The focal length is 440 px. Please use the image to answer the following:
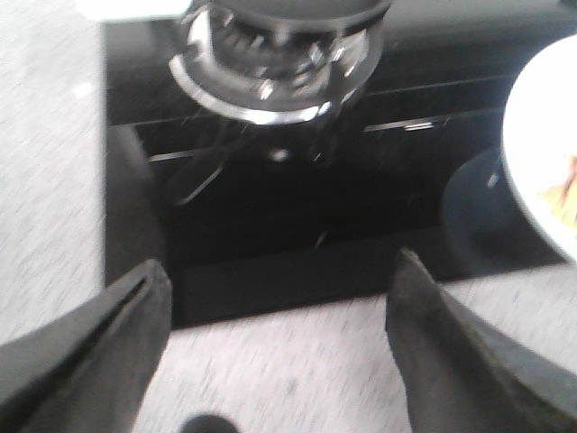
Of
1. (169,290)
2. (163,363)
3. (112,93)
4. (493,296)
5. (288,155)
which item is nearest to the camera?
(169,290)

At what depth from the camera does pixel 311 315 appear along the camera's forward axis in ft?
0.921

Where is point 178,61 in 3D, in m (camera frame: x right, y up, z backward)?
(-0.093, 0.113, -0.372)

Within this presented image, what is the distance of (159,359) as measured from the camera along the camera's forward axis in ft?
0.354

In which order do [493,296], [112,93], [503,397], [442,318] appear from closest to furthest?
[503,397] < [442,318] < [493,296] < [112,93]

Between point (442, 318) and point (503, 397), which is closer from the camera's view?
point (503, 397)

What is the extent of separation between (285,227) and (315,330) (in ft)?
0.238

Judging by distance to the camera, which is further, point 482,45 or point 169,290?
point 482,45

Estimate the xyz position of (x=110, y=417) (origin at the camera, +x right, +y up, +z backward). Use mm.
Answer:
(-33, -41, -83)

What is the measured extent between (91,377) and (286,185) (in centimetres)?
25.8

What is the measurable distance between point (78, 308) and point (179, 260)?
0.709ft

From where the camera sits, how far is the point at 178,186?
32.4 centimetres

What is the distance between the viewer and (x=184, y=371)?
0.262 m

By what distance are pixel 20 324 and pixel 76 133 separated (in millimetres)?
149

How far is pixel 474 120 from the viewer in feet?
1.191

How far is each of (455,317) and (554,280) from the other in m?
0.258

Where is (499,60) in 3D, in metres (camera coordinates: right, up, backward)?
(0.188, 0.121, -0.398)

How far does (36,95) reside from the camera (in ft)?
1.209

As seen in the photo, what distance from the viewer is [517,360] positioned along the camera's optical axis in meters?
0.072

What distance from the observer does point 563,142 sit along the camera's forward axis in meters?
0.302

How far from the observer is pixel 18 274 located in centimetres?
29.1

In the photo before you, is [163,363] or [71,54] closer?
[163,363]

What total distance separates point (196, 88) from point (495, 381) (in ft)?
1.090
